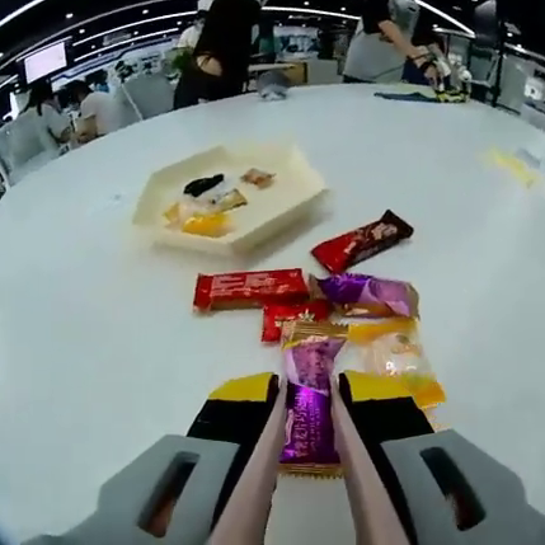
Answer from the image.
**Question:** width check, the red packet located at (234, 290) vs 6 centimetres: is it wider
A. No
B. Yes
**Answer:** A.

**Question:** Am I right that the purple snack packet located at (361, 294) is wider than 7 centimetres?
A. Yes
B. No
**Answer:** B.

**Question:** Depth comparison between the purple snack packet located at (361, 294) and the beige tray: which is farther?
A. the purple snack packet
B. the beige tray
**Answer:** B.

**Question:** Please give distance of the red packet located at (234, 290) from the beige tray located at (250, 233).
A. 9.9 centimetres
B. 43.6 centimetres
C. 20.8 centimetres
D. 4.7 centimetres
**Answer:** D.

